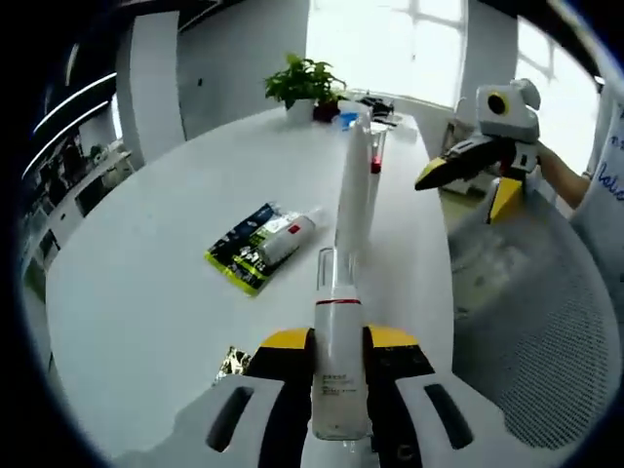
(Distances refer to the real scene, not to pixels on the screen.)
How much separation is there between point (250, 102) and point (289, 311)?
2.74 meters

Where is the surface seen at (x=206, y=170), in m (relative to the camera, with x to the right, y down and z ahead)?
(-0.365, -0.202, 0.490)

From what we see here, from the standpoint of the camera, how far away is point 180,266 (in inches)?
9.72

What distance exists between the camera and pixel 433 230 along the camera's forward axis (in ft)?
1.07

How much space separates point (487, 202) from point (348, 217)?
247mm

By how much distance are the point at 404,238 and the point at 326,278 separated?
21.8cm

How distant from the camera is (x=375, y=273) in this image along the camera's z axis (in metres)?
0.26

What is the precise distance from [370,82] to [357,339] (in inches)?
94.63

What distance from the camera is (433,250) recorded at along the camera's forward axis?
0.29m

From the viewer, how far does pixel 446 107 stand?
165.5cm

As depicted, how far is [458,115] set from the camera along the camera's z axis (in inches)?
62.81

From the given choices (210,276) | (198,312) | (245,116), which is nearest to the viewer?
(198,312)

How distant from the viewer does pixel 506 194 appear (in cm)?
12.9

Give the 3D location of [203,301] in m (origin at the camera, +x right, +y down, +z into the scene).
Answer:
(-0.161, 0.077, 0.212)

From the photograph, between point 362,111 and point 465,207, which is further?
point 465,207

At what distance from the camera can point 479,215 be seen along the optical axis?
0.27 m

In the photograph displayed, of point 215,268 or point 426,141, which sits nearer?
point 215,268

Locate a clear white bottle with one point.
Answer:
(338, 375)
